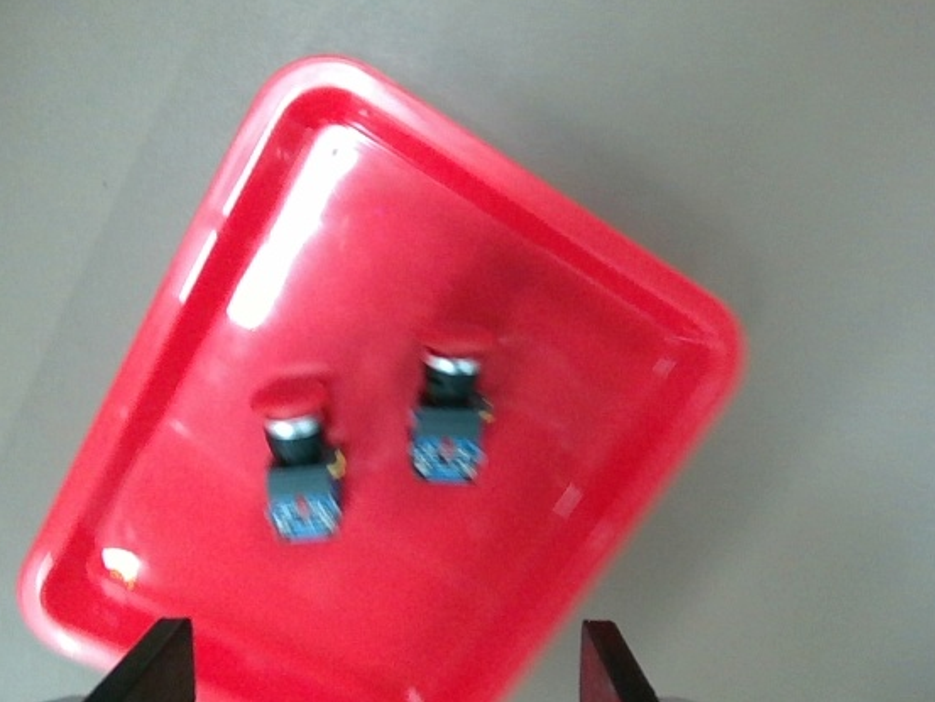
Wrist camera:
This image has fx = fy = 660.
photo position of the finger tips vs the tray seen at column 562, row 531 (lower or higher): lower
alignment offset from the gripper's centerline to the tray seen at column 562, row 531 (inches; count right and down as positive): [3.3, 1.5]
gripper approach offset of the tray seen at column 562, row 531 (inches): 8.0
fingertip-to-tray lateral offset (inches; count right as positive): 3.3
